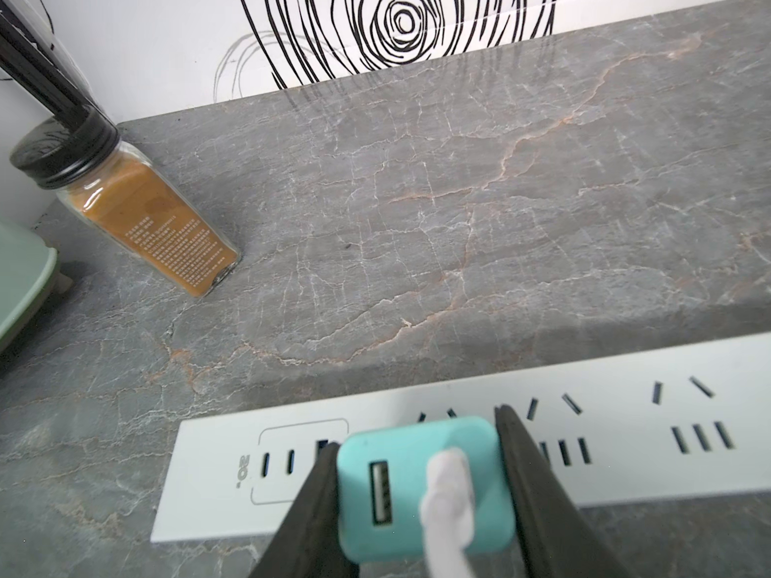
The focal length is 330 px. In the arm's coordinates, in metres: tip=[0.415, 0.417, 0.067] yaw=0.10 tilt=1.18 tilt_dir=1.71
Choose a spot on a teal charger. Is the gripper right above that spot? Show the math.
Teal charger: at (399, 536)
Going straight down, the gripper lands at: (417, 477)
Offset right in the image: about -0.002 m
Offset up in the image: about -0.016 m
Image right, in the arm's axes = (cos(yaw), sin(yaw)) = (cos(0.10), sin(0.10)) = (0.995, 0.100)
Image up, in the arm's axes = (-sin(yaw), cos(yaw)) = (-0.100, 0.995)
Move = offset right * image right + offset up * image up = -0.002 * (0.995, 0.100) + (-0.016) * (-0.100, 0.995) = (0.000, -0.016) m
Goal = tip + move = (0.415, 0.417) + (0.000, -0.016) = (0.415, 0.401) m
Length of the move = sqrt(0.000^2 + (-0.016)^2) = 0.016 m
Lined up (within 0.02 m)? 0.016 < 0.02, so yes
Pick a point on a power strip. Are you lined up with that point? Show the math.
Power strip: at (667, 428)
Going straight down, the gripper lands at: (417, 477)
Offset right in the image: about 0.087 m
Offset up in the image: about 0.019 m
Image right, in the arm's axes = (cos(yaw), sin(yaw)) = (cos(0.10), sin(0.10)) = (0.995, 0.100)
Image up, in the arm's axes = (-sin(yaw), cos(yaw)) = (-0.100, 0.995)
Move = offset right * image right + offset up * image up = 0.087 * (0.995, 0.100) + 0.019 * (-0.100, 0.995) = (0.085, 0.028) m
Goal = tip + move = (0.415, 0.417) + (0.085, 0.028) = (0.500, 0.445) m
Length of the move = sqrt(0.085^2 + 0.028^2) = 0.089 m
Lined up (within 0.02 m)? 0.089 >= 0.02, so no
